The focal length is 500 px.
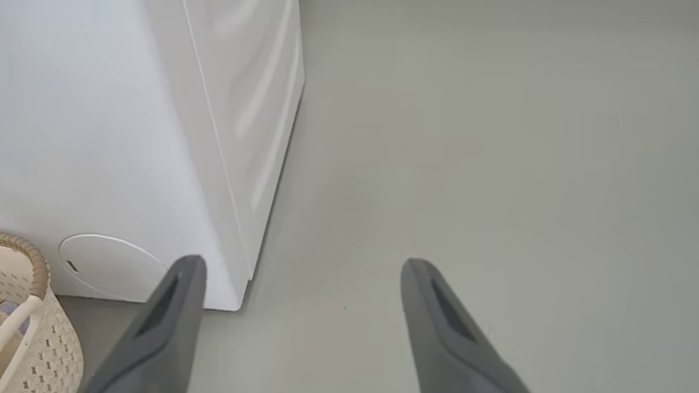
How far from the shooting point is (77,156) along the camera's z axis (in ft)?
1.020

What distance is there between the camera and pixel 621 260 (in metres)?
0.499

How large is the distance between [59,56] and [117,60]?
34 mm

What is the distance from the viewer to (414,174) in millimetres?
588

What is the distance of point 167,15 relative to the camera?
0.839 ft

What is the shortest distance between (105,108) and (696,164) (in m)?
0.612

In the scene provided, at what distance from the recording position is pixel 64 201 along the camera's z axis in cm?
34.8

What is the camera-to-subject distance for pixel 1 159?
320 mm

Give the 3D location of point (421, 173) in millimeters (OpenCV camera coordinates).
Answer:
(82, -27, 587)

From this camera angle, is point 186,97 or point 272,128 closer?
point 186,97

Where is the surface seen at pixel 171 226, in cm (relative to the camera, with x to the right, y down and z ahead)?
(-13.5, 2.3, 35.9)

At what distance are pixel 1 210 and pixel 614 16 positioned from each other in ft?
2.870

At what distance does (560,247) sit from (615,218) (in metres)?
0.073

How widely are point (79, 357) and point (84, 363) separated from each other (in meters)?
0.034

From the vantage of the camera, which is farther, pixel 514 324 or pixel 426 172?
pixel 426 172

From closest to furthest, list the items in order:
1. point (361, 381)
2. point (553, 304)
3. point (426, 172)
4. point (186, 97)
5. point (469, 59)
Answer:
point (186, 97)
point (361, 381)
point (553, 304)
point (426, 172)
point (469, 59)

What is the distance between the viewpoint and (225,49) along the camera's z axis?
1.144ft

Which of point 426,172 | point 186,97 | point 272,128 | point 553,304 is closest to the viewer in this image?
point 186,97

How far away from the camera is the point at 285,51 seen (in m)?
0.555

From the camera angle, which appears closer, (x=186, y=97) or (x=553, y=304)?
(x=186, y=97)

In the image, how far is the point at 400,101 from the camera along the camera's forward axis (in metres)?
0.684

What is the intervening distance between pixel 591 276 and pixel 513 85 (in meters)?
0.310

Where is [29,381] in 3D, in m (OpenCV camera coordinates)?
(-0.230, 0.134, 0.327)
